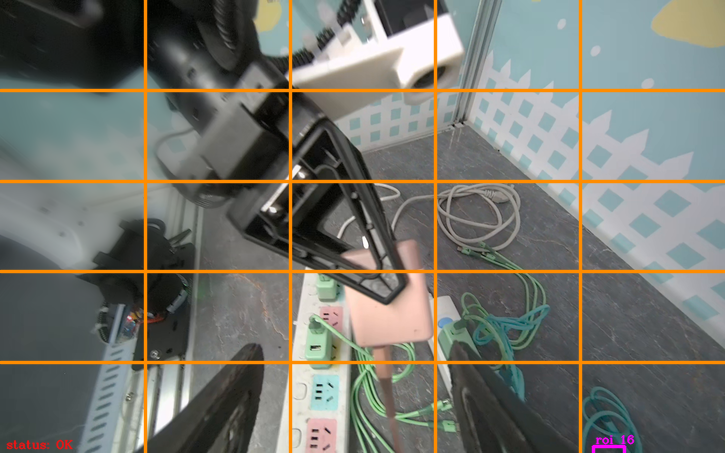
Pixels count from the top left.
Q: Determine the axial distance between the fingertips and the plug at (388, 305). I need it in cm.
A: 3.1 centimetres
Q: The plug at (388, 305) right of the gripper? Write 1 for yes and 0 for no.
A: 1
